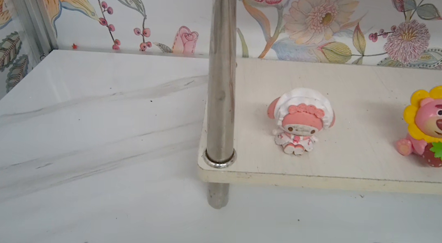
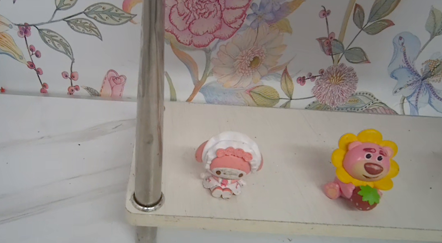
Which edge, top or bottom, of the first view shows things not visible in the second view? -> bottom
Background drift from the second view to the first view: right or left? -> right
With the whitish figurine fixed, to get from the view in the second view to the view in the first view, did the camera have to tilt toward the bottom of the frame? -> yes
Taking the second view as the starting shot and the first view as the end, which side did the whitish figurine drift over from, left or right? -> left
